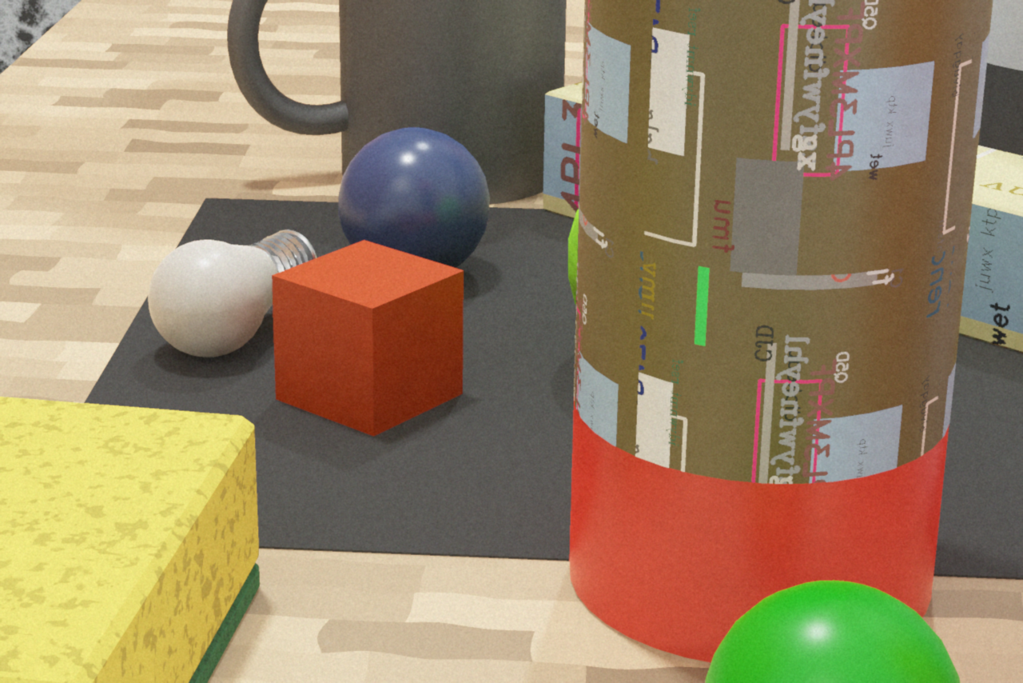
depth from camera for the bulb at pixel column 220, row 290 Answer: It's 21.1 inches away.
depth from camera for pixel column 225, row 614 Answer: It's 16.4 inches away.
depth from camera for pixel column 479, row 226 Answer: It's 23.3 inches away.
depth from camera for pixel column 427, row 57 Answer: It's 25.5 inches away.
